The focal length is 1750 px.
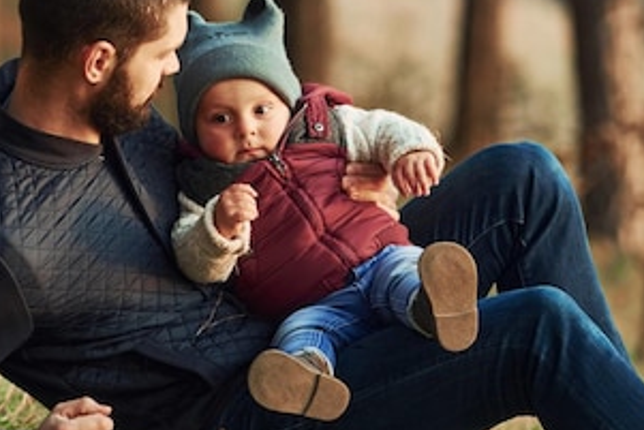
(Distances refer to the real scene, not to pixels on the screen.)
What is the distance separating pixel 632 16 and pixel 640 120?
7.45 ft

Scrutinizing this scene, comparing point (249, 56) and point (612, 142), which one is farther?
point (612, 142)

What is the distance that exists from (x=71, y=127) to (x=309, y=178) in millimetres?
530

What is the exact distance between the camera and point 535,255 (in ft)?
13.5

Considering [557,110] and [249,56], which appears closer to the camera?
[249,56]

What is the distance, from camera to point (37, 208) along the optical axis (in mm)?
3628

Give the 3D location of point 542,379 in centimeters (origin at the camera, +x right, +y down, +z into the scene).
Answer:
(45, 34, 360)

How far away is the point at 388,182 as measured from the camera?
3.95 metres

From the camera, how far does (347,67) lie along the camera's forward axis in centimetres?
2081

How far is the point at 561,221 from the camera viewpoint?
4123 millimetres

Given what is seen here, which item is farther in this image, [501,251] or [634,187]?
[634,187]

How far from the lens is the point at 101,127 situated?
12.2 ft

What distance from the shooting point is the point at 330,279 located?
3827 mm

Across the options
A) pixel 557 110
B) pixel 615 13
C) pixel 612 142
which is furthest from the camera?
pixel 557 110

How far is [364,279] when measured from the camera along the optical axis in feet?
12.4

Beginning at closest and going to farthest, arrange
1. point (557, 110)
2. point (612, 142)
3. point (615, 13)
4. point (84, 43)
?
point (84, 43) → point (612, 142) → point (615, 13) → point (557, 110)

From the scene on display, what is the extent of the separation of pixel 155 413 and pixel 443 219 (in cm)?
83

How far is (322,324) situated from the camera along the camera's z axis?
148 inches

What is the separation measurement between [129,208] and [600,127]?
7.80 meters

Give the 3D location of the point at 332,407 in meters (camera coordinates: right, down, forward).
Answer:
(0.02, 0.38, 3.52)

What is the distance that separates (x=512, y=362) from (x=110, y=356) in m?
0.86

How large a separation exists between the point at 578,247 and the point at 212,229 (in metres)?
0.99

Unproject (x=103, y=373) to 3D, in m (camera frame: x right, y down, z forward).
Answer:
(-0.47, 0.34, 3.79)
